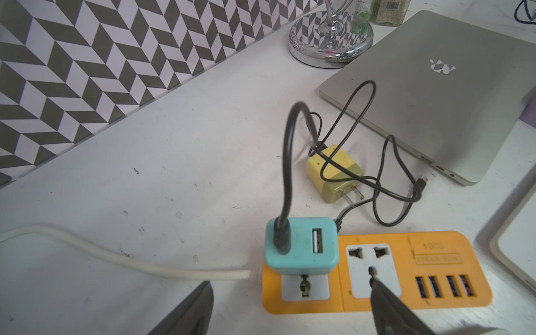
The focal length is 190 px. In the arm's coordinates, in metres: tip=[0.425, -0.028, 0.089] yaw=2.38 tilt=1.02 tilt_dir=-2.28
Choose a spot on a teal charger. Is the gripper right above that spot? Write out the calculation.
Teal charger: at (311, 257)
Going straight down, the gripper lands at: (284, 285)
Gap right in the image: about 0.019 m
Gap up in the image: about 0.012 m
Image right, in the arm's axes = (cos(yaw), sin(yaw)) = (cos(2.38), sin(2.38)) = (-0.724, 0.690)
Image up, in the arm's axes = (-sin(yaw), cos(yaw)) = (-0.690, -0.724)
Move = gap right * image right + gap up * image up = 0.019 * (-0.724, 0.690) + 0.012 * (-0.690, -0.724) = (-0.022, 0.004) m
Goal = tip + move = (0.425, -0.028) + (-0.022, 0.004) = (0.403, -0.024) m
Distance to move = sqrt((-0.022)^2 + 0.004^2) = 0.022 m
Lined up (within 0.02 m)? 0.022 >= 0.02, so no
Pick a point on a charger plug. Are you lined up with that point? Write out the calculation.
Charger plug: at (332, 191)
Going straight down, the gripper lands at: (284, 285)
Gap right in the image: about 0.046 m
Gap up in the image: about 0.075 m
Image right, in the arm's axes = (cos(yaw), sin(yaw)) = (cos(2.38), sin(2.38)) = (-0.724, 0.690)
Image up, in the arm's axes = (-sin(yaw), cos(yaw)) = (-0.690, -0.724)
Move = gap right * image right + gap up * image up = 0.046 * (-0.724, 0.690) + 0.075 * (-0.690, -0.724) = (-0.085, -0.023) m
Goal = tip + move = (0.425, -0.028) + (-0.085, -0.023) = (0.340, -0.051) m
Distance to move = sqrt((-0.085)^2 + (-0.023)^2) = 0.088 m
Lined up (within 0.02 m)? 0.088 >= 0.02, so no
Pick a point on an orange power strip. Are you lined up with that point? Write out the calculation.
Orange power strip: at (427, 265)
Going straight down, the gripper lands at: (284, 285)
Gap right in the image: about 0.104 m
Gap up in the image: about 0.012 m
Image right, in the arm's axes = (cos(yaw), sin(yaw)) = (cos(2.38), sin(2.38)) = (-0.724, 0.690)
Image up, in the arm's axes = (-sin(yaw), cos(yaw)) = (-0.690, -0.724)
Move = gap right * image right + gap up * image up = 0.104 * (-0.724, 0.690) + 0.012 * (-0.690, -0.724) = (-0.084, 0.063) m
Goal = tip + move = (0.425, -0.028) + (-0.084, 0.063) = (0.341, 0.035) m
Distance to move = sqrt((-0.084)^2 + 0.063^2) = 0.105 m
Lined up (within 0.02 m)? 0.105 >= 0.02, so no
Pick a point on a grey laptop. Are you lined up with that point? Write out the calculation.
Grey laptop: at (453, 73)
Going straight down, the gripper lands at: (284, 285)
Gap right in the image: about 0.233 m
Gap up in the image: about 0.236 m
Image right, in the arm's axes = (cos(yaw), sin(yaw)) = (cos(2.38), sin(2.38)) = (-0.724, 0.690)
Image up, in the arm's axes = (-sin(yaw), cos(yaw)) = (-0.690, -0.724)
Move = gap right * image right + gap up * image up = 0.233 * (-0.724, 0.690) + 0.236 * (-0.690, -0.724) = (-0.332, -0.010) m
Goal = tip + move = (0.425, -0.028) + (-0.332, -0.010) = (0.093, -0.038) m
Distance to move = sqrt((-0.332)^2 + (-0.010)^2) = 0.332 m
Lined up (within 0.02 m)? 0.332 >= 0.02, so no
